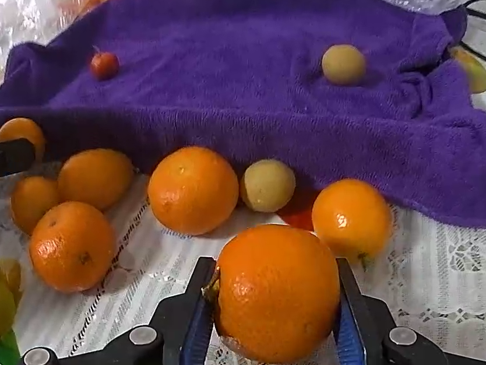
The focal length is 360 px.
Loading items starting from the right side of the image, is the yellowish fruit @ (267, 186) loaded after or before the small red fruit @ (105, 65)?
before
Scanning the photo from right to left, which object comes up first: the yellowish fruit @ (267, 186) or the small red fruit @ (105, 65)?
the yellowish fruit
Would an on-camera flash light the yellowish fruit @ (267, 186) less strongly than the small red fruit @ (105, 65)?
no
